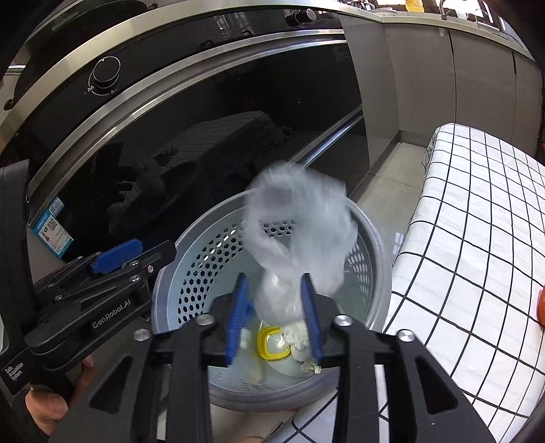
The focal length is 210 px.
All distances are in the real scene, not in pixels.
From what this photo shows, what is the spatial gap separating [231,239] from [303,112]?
1.135 feet

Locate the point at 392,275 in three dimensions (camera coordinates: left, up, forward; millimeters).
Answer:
(-113, -40, 173)

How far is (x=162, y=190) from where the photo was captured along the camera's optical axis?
0.300 meters

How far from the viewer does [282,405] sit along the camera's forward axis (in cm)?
11.3

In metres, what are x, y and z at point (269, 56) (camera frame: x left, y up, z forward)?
(0.009, 0.356, 0.311)

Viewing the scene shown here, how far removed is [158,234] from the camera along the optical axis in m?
0.321

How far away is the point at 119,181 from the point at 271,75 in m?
0.345

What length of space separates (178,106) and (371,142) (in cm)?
74.7

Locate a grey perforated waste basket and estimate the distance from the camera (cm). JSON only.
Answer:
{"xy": [204, 259], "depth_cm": 30.5}

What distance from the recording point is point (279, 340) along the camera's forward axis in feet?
1.237

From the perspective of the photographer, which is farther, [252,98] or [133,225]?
[252,98]

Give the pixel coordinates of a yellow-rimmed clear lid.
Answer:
(273, 344)

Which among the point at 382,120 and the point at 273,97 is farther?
the point at 382,120

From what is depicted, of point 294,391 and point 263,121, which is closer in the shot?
point 294,391

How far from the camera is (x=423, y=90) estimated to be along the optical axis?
663mm

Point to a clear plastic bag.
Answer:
[300,239]

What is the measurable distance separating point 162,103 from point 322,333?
34.0 centimetres

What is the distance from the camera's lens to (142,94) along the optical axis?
0.693ft

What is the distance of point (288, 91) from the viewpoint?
382 millimetres

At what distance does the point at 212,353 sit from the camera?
0.205 feet

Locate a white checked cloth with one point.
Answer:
[477, 239]
